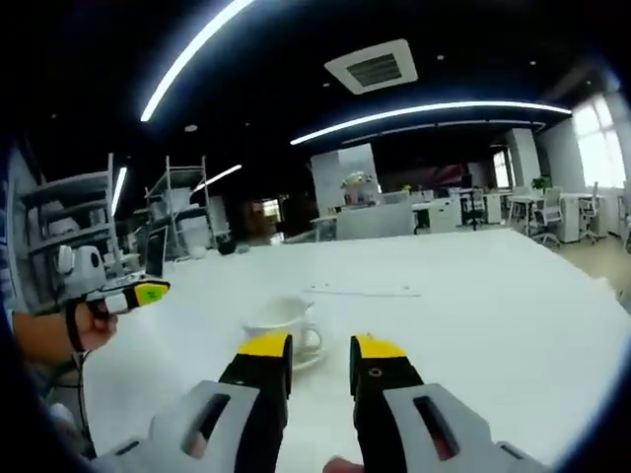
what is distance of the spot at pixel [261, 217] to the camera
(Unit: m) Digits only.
5.485
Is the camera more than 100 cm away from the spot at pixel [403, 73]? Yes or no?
yes
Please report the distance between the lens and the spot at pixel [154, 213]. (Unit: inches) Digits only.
104.4
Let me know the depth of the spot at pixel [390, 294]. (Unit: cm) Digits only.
41.4
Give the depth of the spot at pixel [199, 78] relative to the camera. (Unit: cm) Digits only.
154.2
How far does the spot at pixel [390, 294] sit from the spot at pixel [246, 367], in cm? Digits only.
39.0
